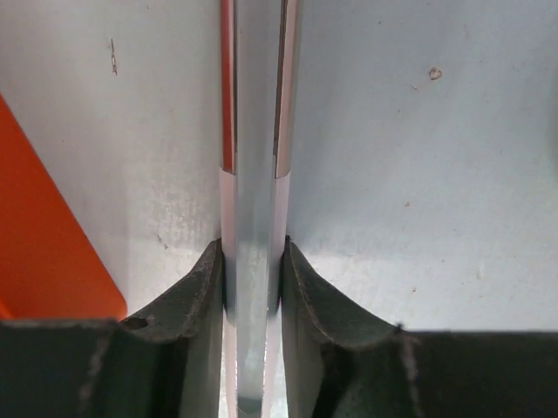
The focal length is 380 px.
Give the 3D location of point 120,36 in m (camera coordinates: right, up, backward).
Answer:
(-0.050, 0.055, -0.116)

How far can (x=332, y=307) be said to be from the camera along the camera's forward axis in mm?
86

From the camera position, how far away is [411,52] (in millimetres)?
121

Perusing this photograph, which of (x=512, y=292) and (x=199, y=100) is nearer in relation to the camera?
(x=199, y=100)

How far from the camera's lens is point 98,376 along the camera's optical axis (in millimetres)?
33

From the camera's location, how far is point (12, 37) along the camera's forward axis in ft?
0.376

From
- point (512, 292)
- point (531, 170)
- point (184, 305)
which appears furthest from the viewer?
point (512, 292)

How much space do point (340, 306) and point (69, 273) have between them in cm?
10.3

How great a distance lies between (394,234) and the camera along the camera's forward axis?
150 mm

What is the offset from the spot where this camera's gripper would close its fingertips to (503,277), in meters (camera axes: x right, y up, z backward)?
(0.103, -0.011, -0.011)

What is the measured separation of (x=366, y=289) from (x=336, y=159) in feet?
0.196

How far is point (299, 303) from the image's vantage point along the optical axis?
90 millimetres

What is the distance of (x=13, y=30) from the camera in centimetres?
11.4

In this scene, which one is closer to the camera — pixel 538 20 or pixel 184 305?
pixel 184 305

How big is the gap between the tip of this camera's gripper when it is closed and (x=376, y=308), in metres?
0.060

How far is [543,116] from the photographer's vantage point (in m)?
0.131

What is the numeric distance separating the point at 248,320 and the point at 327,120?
0.262 feet

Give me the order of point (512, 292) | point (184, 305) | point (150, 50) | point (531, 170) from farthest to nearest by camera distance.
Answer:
point (512, 292) → point (531, 170) → point (150, 50) → point (184, 305)

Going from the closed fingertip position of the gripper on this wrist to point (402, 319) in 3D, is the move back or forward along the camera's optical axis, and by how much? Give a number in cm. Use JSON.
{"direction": "forward", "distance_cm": 1.9}

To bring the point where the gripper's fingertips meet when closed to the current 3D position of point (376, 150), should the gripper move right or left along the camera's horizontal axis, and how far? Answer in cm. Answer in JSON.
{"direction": "right", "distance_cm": 4.4}

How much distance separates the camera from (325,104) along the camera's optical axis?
0.127m

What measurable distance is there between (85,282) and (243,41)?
0.106 metres

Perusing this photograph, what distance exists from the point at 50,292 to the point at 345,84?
0.399 ft

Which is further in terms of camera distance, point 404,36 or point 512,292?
point 512,292

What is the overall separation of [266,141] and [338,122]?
27 millimetres

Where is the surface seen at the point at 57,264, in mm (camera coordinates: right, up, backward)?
(-79, -20, -130)

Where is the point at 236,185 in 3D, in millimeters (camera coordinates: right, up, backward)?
(-14, 8, -127)
